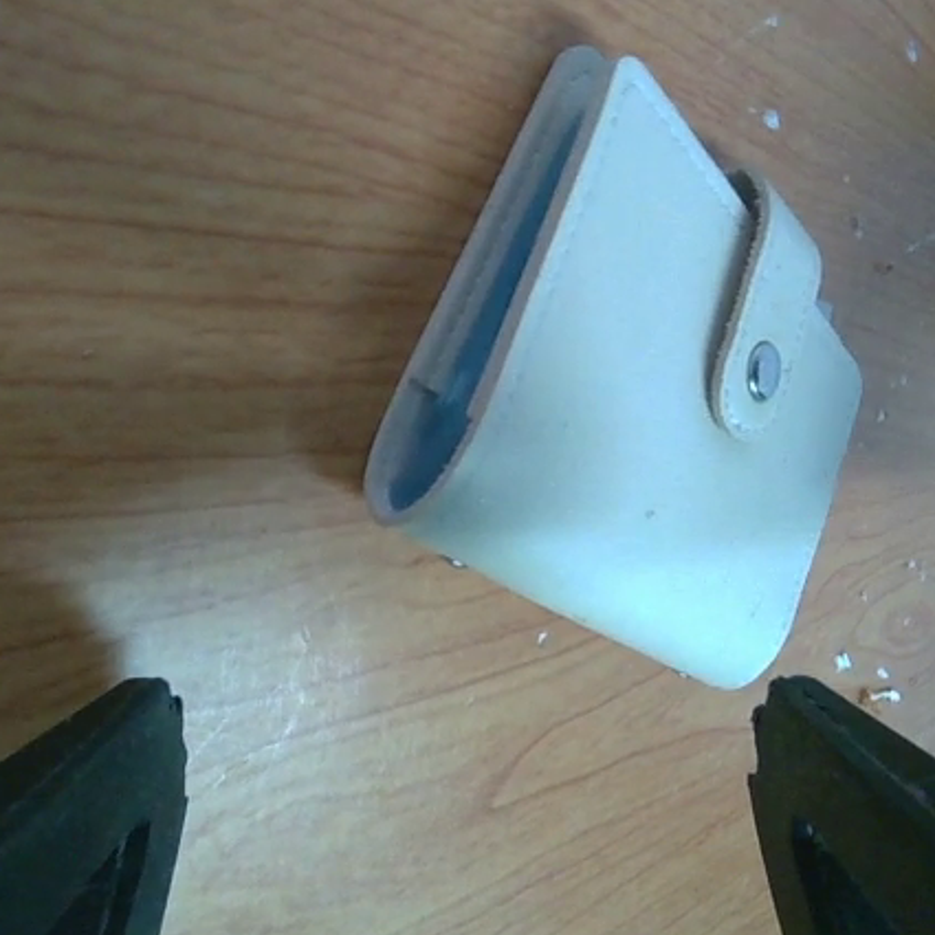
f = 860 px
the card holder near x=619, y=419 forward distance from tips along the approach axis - 42 mm
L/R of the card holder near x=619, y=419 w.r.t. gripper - right
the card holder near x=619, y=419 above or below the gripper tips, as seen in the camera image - above
